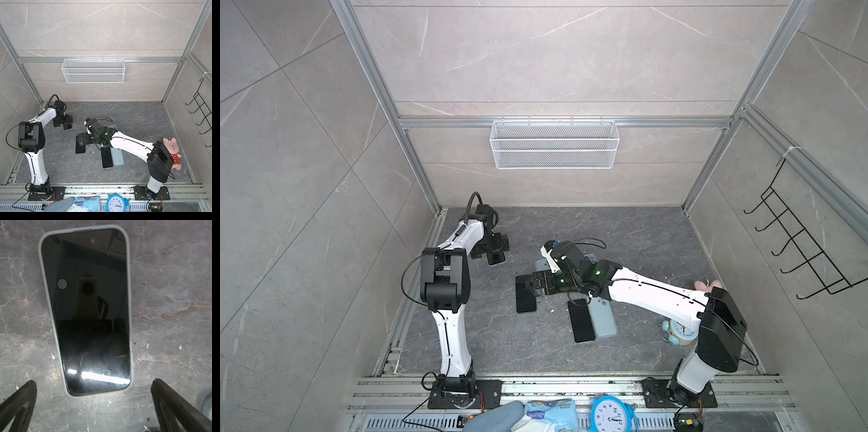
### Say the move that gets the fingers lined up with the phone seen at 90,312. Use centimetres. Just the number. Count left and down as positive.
0.2, -4.5

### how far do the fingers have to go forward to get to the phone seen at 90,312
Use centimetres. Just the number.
4.1

